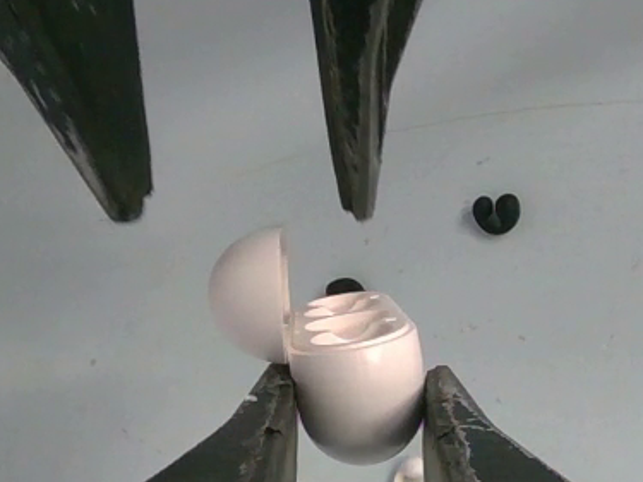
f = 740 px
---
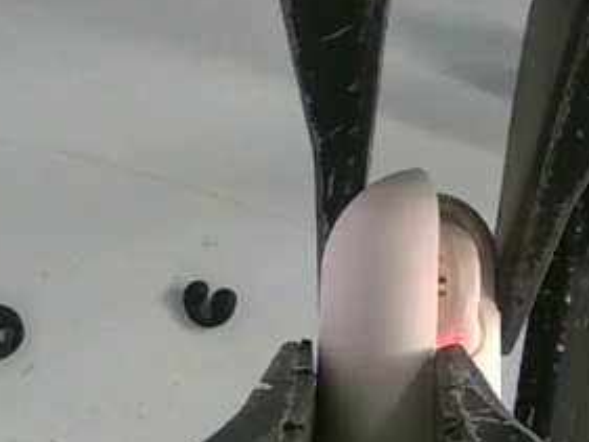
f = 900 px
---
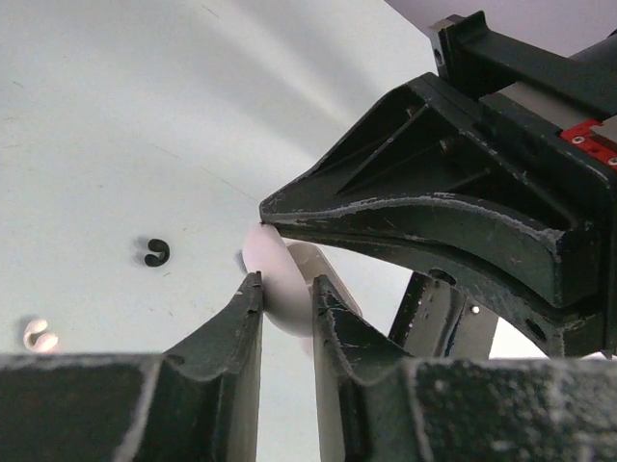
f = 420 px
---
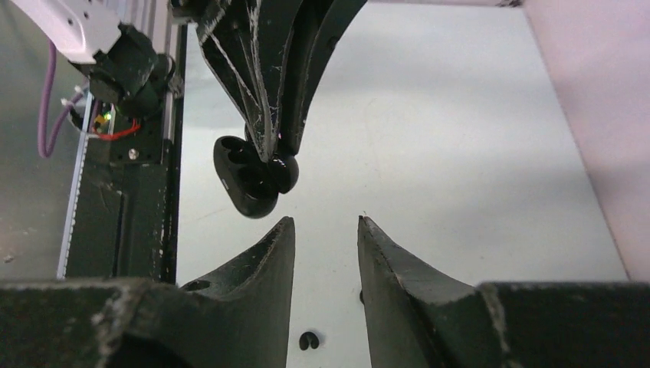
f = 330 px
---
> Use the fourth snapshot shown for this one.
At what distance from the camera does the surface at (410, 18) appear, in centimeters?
67.0 centimeters
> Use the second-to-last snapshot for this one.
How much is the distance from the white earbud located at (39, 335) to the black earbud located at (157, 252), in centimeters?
11.9 centimeters
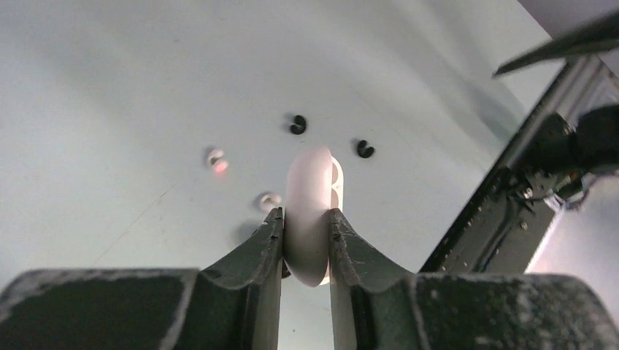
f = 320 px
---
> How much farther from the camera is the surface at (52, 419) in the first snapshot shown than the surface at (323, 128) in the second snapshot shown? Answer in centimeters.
36.3 centimeters
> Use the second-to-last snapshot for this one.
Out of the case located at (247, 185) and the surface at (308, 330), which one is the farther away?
The surface at (308, 330)
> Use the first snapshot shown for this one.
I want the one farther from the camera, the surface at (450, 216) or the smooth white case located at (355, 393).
The surface at (450, 216)
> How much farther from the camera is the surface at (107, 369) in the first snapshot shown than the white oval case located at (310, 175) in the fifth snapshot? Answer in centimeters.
37.0 centimeters
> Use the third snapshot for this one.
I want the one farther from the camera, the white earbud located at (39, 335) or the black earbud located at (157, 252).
The black earbud
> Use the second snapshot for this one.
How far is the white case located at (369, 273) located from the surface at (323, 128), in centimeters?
2.9 centimeters
